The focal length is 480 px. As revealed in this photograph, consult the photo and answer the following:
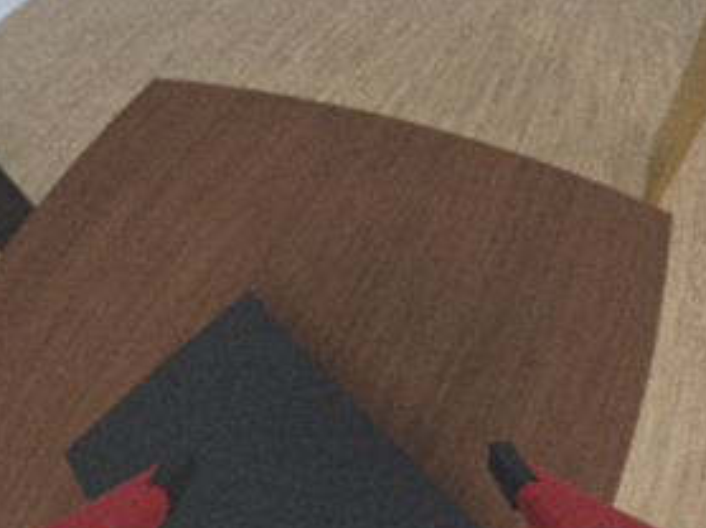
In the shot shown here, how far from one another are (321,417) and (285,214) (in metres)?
0.169

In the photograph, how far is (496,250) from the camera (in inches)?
12.52

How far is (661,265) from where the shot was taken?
300mm

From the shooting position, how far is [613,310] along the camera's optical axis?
28.4 centimetres

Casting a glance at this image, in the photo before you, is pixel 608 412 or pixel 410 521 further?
pixel 608 412

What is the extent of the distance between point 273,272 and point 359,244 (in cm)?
6.2

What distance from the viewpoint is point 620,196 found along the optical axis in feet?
1.103

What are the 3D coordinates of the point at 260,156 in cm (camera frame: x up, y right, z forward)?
(9.1, -7.6, 39.3)

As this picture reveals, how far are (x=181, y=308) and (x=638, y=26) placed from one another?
2.496 meters

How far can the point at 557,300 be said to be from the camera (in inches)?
11.52

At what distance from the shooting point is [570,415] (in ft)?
0.824

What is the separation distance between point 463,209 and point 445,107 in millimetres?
1358

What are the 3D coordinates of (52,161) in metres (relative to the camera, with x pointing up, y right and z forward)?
(0.474, -1.241, 1.732)

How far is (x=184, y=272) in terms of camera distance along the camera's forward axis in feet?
1.100

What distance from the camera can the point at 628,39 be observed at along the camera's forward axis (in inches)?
71.86
